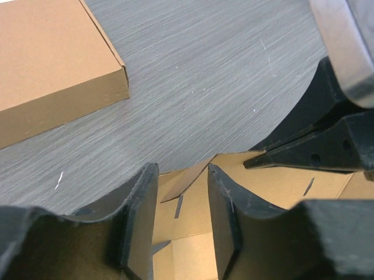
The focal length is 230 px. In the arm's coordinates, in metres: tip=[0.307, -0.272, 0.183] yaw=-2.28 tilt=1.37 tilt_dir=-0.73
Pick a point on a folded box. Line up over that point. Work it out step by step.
Folded box: pixel (53, 70)
Where the gripper would land: (167, 215)
Offset right in the picture ≈ -0.156 m
Offset up in the picture ≈ 0.160 m
Picture right, in the arm's axes = (cos(yaw), sin(yaw)) = (cos(-2.28), sin(-2.28)) = (-0.651, -0.759)
Picture up, in the arm's axes = (-sin(yaw), cos(yaw)) = (0.759, -0.651)
Move = offset right * picture right + offset up * picture up = -0.156 * (-0.651, -0.759) + 0.160 * (0.759, -0.651) = (0.223, 0.014) m
Goal = tip + move = (0.307, -0.272) + (0.223, 0.014) = (0.530, -0.258) m
Distance to move = sqrt(0.223^2 + 0.014^2) = 0.223 m
Lined up before moving (within 0.02 m)? 0.223 >= 0.02, so no
